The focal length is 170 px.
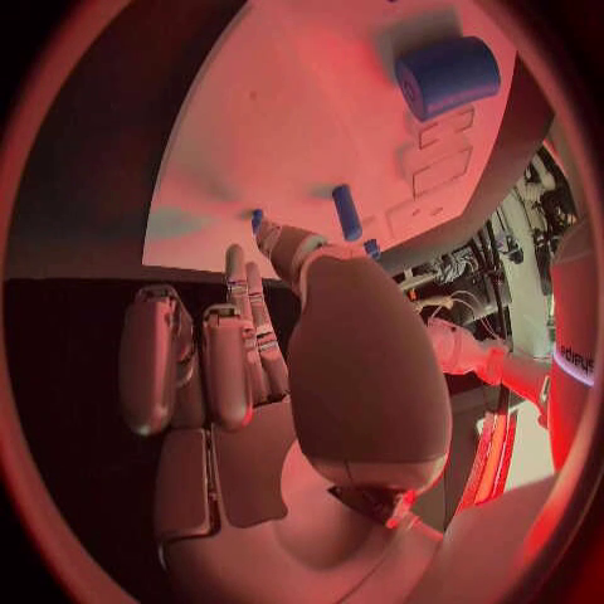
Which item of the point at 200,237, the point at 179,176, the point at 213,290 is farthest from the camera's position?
the point at 213,290

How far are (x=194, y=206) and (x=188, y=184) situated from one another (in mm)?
23

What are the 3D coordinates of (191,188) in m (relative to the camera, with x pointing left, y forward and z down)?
(0.079, 0.101, -0.067)

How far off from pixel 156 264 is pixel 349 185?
0.772 ft

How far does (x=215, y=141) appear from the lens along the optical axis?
0.260 feet

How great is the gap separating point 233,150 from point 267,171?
3.1 centimetres

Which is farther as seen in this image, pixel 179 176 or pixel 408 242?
pixel 408 242

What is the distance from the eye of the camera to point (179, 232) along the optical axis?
0.14 meters

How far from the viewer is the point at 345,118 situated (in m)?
0.09

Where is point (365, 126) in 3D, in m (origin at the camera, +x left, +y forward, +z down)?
(-0.049, 0.092, -0.101)

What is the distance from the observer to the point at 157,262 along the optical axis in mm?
165

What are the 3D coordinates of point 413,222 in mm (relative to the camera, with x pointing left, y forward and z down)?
(-192, 234, -106)

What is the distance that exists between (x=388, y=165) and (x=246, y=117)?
129 mm

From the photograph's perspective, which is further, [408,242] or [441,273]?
[441,273]

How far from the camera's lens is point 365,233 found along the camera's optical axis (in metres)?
0.24

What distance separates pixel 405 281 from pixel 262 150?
1808mm

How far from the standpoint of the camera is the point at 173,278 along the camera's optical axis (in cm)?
21.6

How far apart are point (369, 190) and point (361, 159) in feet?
0.14

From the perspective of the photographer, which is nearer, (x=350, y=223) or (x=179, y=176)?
(x=179, y=176)

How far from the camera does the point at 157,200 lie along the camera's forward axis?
0.309ft

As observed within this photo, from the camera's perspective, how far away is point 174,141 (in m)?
0.07

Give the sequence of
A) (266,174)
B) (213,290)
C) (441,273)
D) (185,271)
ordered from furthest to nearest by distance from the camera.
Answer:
(441,273), (213,290), (185,271), (266,174)

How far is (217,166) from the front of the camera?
0.10 metres
